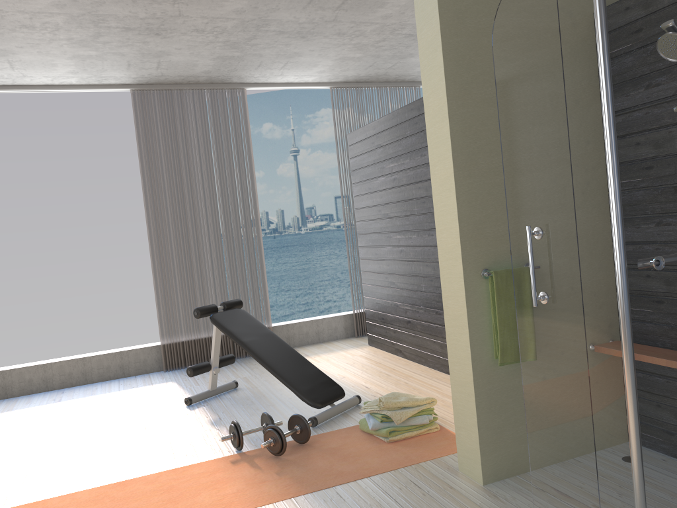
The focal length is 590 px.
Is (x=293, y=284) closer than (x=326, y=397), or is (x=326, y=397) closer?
(x=326, y=397)

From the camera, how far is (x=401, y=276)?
511 centimetres

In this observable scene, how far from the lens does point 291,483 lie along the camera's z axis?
2.88m

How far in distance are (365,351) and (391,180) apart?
1.71m

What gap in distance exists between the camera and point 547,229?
6.94 ft

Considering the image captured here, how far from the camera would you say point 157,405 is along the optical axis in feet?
15.0

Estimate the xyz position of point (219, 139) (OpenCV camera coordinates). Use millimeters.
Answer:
(-1189, -1143, 5875)

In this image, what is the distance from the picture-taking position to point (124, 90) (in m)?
5.59

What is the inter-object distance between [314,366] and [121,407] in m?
1.64

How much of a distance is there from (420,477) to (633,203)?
1651mm

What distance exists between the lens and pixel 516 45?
7.07 feet

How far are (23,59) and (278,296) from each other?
32066 millimetres

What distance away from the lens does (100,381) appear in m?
5.56

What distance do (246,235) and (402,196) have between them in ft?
6.08

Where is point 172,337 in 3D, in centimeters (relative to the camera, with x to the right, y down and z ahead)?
(-163, 81, 574)

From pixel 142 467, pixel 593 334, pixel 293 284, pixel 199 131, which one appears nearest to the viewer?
pixel 593 334

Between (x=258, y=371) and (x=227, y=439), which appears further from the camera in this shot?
(x=258, y=371)

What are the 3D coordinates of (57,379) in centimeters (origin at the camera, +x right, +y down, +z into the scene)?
(-260, 116, 543)

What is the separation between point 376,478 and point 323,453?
46 cm

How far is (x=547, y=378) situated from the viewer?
7.23 ft

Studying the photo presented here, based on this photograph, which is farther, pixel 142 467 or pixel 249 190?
pixel 249 190

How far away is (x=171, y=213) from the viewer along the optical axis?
571 cm

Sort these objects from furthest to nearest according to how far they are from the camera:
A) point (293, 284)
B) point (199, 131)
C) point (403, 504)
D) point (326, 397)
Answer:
point (293, 284), point (199, 131), point (326, 397), point (403, 504)
